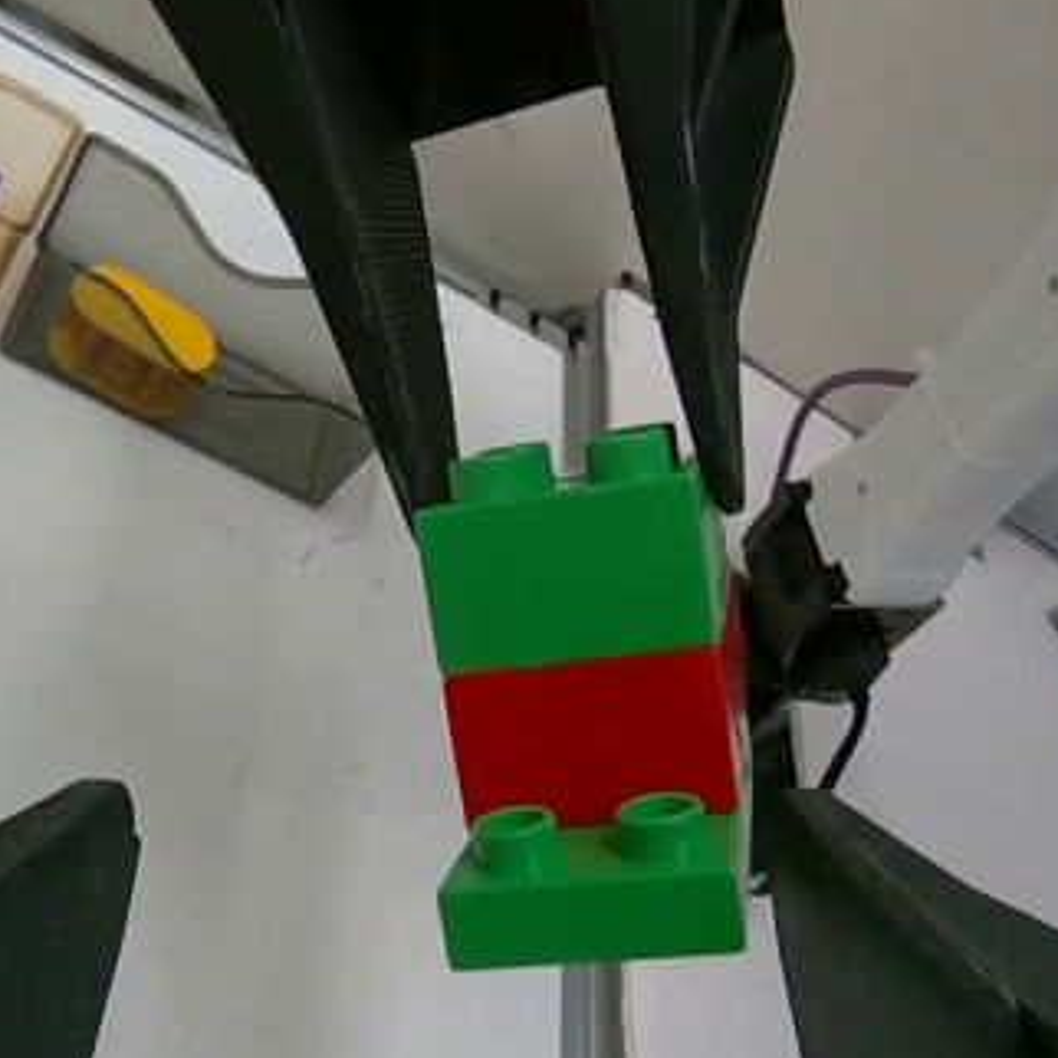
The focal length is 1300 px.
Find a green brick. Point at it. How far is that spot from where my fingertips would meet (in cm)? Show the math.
Where the fingertips would meet: pixel (444, 815), depth ~ 14.9 cm
Green brick: pixel (540, 566), depth ~ 14.2 cm
Ahead = object depth - fingertip depth = 14.2 - 14.9 = -0.7 cm
Right of the fingertips ~ 1.1 cm
Down from the fingertips ~ -2.8 cm
Total distance = sqrt(ahead**2 + right**2 + down**2) = sqrt((-0.7)**2 + 1.1**2 + (-2.8)**2) = 3.1 cm
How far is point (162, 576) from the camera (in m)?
0.525
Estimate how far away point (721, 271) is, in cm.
16.5
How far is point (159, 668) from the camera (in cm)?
50.4
